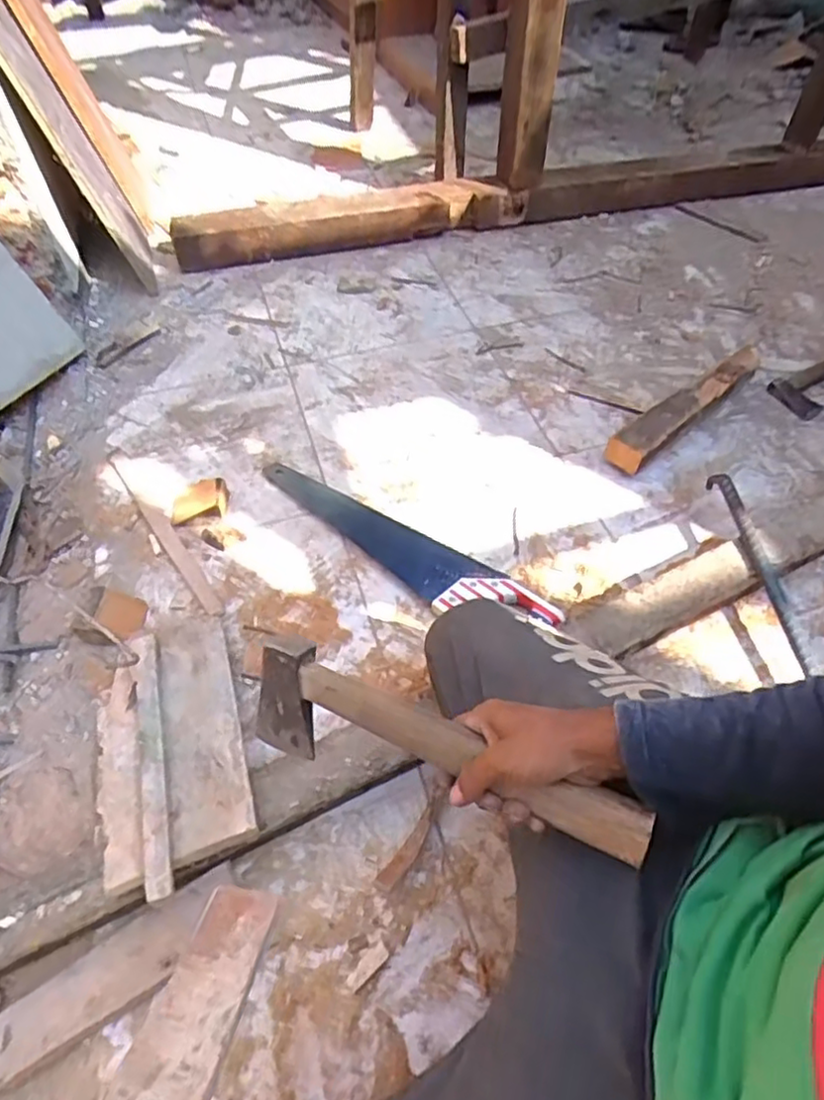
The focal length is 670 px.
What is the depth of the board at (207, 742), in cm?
81.6
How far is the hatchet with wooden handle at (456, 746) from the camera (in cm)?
53.5
